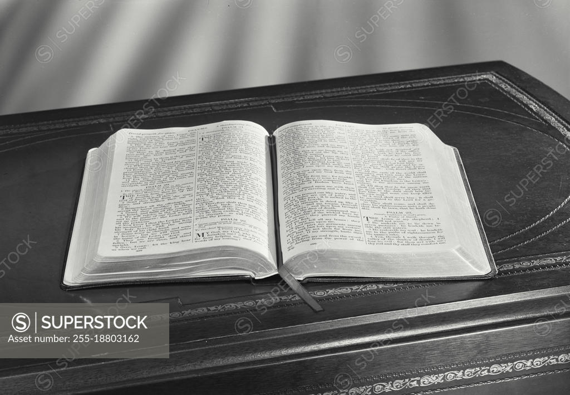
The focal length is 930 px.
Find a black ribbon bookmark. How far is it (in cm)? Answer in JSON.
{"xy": [299, 288], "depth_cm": 69.5}
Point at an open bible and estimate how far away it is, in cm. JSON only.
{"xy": [274, 206], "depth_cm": 73.7}
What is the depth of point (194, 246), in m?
0.692
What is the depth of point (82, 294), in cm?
69.8
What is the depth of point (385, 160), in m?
0.781
